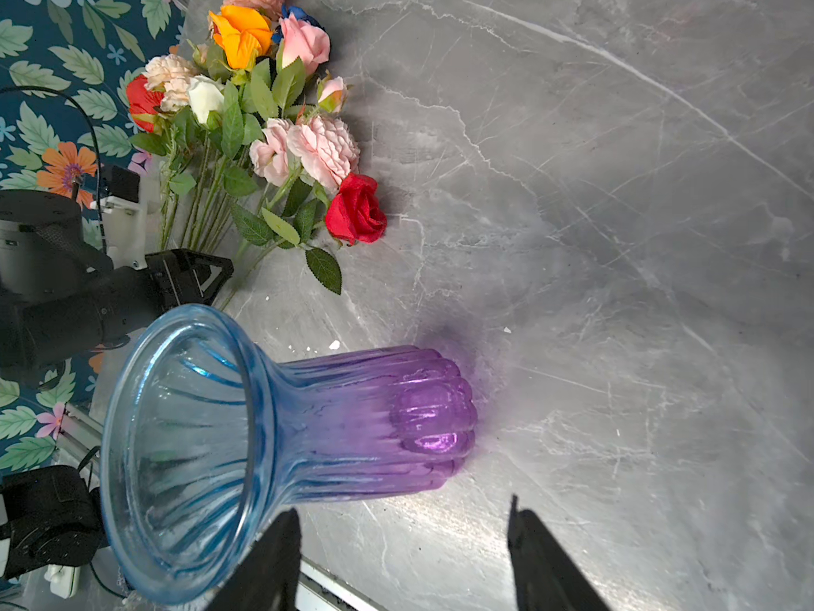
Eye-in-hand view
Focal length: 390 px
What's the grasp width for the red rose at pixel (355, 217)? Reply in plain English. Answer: The width across the red rose at pixel (355, 217) works out to 5.4 cm.
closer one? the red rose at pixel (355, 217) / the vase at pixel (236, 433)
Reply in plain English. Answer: Weighing the red rose at pixel (355, 217) against the vase at pixel (236, 433) for camera distance, the nearer is the vase.
